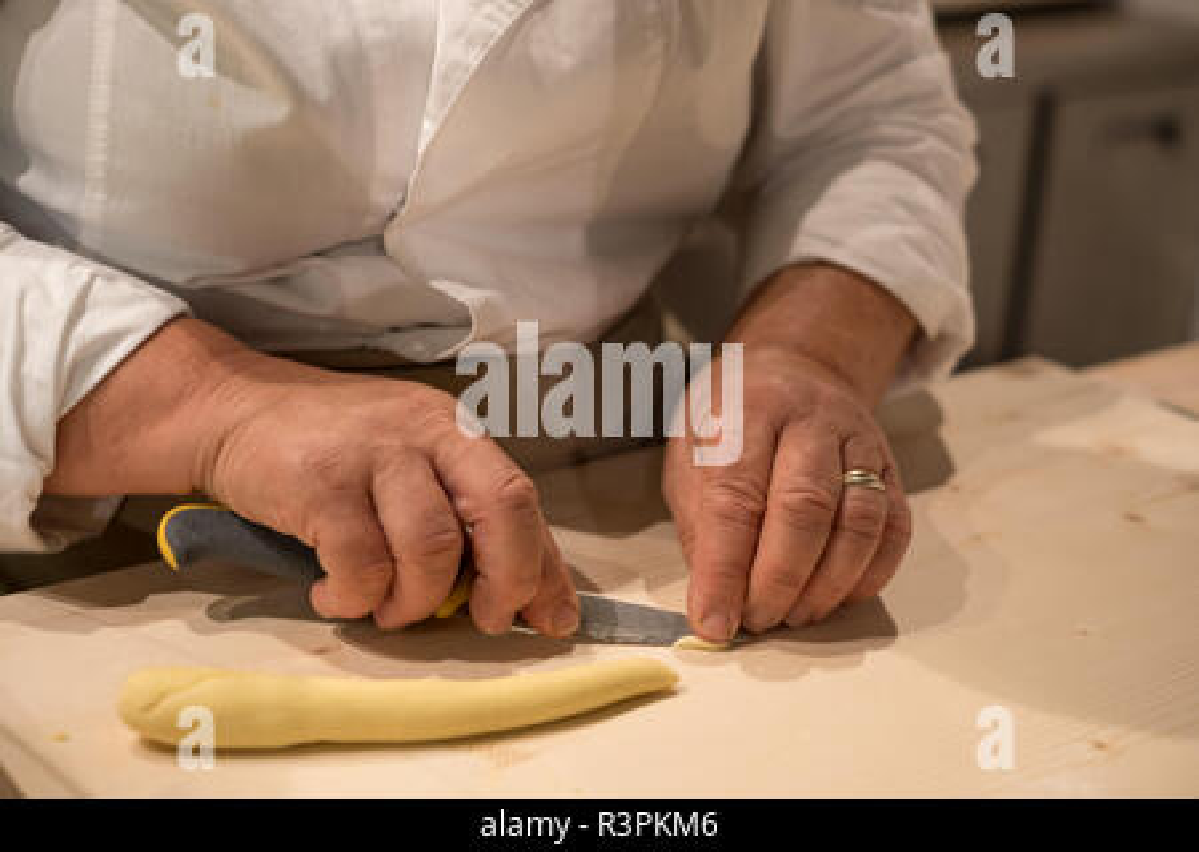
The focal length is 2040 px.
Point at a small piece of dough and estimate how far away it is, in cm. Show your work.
Position in the image: (371, 701)
Edge pixels: (121, 712), (675, 680)
Apparent size = √((675 - 121)² + (712 - 680)²) = 555 px
Actual size ≈ 22.6 cm
Distance = focal length × actual size / apparent size = 2040 × 22.6 / 555 = 83.1 cm
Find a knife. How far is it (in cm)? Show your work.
Position in the image: (302, 563)
Edge pixels: (158, 525), (686, 632)
Apparent size = √((686 - 158)² + (632 - 525)²) = 539 px
Actual size ≈ 23.7 cm
Distance = focal length × actual size / apparent size = 2040 × 23.7 / 539 = 89.7 cm
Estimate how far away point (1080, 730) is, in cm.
85.2
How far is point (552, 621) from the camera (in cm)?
90.1
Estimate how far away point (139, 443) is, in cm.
90.7
